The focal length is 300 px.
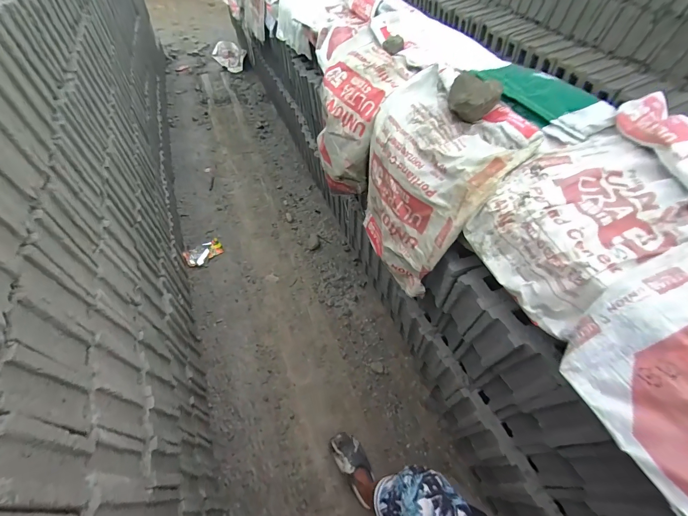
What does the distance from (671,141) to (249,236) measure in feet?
6.200

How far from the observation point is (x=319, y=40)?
1187mm

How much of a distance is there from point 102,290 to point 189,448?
63.8 centimetres

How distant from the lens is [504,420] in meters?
0.899

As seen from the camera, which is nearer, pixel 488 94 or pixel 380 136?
pixel 488 94

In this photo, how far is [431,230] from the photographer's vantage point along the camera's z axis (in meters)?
0.756

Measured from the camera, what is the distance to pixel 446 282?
0.798m

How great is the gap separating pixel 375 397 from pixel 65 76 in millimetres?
1695

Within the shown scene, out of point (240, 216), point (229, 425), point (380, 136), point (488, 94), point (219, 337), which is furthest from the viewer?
point (240, 216)

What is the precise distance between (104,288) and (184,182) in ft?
6.048

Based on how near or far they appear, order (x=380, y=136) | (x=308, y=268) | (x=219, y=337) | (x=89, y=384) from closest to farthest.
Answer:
(x=89, y=384) → (x=380, y=136) → (x=219, y=337) → (x=308, y=268)

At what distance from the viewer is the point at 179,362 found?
1.137 metres

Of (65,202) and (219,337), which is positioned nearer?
(65,202)

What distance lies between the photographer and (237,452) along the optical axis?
1.226 meters

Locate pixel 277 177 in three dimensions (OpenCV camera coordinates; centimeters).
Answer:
(-52.9, -64.0, 240.1)

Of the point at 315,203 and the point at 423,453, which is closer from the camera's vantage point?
the point at 423,453

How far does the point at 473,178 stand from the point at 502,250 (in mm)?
160

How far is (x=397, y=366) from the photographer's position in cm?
147.0

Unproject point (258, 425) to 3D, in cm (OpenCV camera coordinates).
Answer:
(-36.2, 71.5, 128.6)

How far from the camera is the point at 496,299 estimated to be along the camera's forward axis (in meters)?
0.711

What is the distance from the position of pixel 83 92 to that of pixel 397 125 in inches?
44.98

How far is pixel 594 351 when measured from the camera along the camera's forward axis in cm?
47.8

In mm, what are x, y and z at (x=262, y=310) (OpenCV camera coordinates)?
(-438, 285, 1624)
